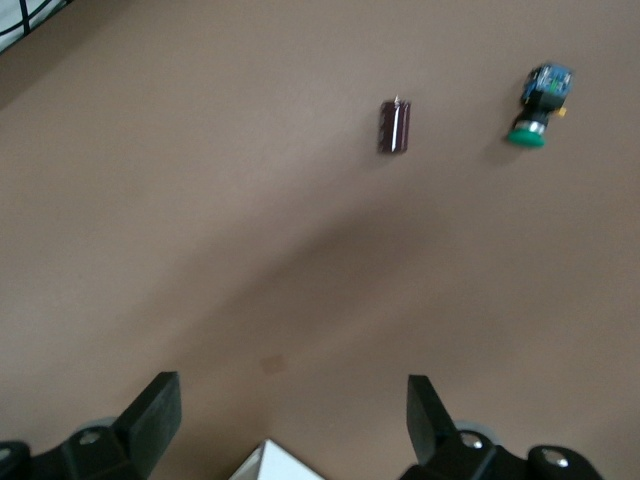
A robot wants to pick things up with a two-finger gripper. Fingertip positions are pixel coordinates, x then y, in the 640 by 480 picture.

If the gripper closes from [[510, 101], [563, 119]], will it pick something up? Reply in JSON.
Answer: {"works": true}

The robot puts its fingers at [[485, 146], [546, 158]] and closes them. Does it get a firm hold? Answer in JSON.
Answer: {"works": false, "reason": "slips"}

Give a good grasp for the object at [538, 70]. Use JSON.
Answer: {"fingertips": [[510, 100], [563, 118]]}

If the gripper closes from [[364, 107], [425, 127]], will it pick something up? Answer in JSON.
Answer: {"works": true}

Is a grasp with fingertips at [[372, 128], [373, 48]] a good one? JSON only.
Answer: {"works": false, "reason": "slips"}

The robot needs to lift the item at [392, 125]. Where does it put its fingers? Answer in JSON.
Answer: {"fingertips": [[371, 127], [419, 128]]}

